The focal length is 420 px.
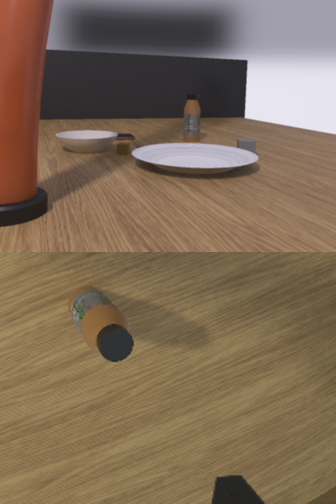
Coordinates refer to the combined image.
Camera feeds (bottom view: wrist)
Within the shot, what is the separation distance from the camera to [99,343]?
345 millimetres

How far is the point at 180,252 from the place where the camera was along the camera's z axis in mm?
467

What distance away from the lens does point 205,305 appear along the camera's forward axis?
0.509m

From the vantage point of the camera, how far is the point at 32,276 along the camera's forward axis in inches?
16.35

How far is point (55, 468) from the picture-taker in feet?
1.745

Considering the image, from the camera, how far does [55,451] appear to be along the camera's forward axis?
1.709 ft

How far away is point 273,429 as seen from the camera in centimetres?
65.2

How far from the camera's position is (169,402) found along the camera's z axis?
1.811ft

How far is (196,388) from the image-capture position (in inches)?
21.98
